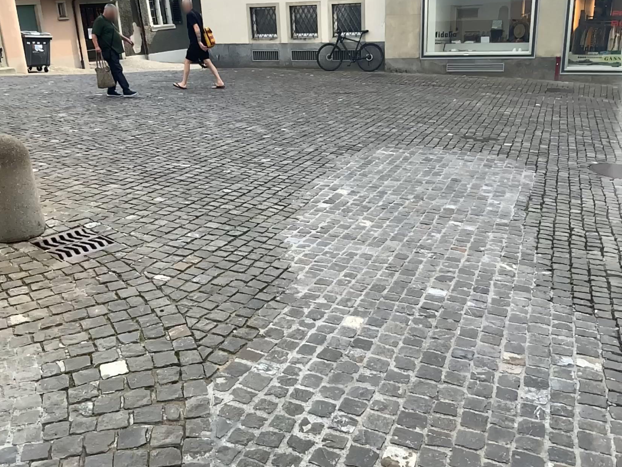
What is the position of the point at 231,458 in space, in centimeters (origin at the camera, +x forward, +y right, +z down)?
(212, -27, 78)

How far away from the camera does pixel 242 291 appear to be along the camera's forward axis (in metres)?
3.38

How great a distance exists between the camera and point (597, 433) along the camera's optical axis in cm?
232

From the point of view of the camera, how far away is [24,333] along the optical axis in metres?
2.89

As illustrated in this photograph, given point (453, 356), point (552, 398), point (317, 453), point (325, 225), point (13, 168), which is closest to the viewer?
point (317, 453)

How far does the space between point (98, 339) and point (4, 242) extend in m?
1.71

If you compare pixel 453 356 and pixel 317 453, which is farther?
pixel 453 356

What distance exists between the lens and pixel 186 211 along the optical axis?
4703mm

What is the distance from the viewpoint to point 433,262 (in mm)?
3929

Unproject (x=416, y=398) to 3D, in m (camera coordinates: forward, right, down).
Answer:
(2.50, 0.43, 0.68)

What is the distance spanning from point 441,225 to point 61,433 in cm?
319

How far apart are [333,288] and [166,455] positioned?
1.56 meters

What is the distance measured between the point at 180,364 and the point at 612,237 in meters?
3.53

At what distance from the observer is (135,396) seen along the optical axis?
95.9 inches

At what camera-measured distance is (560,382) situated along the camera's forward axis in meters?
2.65

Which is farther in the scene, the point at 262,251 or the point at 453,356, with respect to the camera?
the point at 262,251

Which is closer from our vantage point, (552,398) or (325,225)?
(552,398)

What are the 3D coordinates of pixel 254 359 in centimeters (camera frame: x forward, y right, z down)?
(272, -25, 56)

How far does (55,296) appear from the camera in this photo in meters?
3.28

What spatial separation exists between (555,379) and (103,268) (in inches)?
100

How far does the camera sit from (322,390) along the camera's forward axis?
2519mm

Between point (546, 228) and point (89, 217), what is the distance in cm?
351

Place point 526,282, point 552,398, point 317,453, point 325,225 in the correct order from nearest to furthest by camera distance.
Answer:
1. point 317,453
2. point 552,398
3. point 526,282
4. point 325,225
